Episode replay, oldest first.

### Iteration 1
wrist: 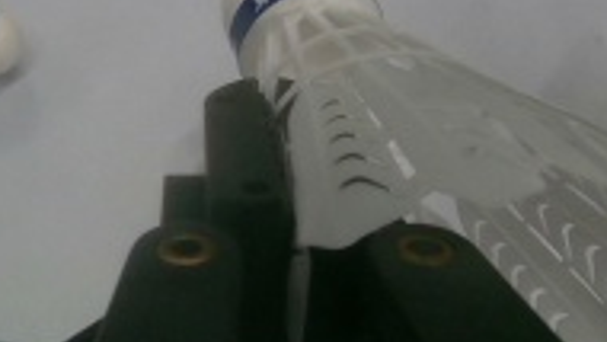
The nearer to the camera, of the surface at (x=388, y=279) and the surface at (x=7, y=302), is the surface at (x=388, y=279).
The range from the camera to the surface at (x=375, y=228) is 3 inches.
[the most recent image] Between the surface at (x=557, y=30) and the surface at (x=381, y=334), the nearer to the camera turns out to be the surface at (x=381, y=334).

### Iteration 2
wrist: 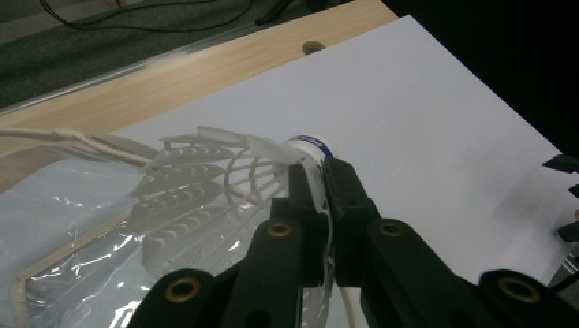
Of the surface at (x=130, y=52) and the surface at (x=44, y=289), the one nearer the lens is the surface at (x=44, y=289).
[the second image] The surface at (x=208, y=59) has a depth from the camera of 19 inches.
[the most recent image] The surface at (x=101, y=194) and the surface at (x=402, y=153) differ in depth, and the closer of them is the surface at (x=101, y=194).
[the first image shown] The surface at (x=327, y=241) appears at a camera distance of 3 inches.
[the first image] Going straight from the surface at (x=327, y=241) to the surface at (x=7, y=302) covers 8 inches.
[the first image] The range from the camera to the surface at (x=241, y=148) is 4 inches.
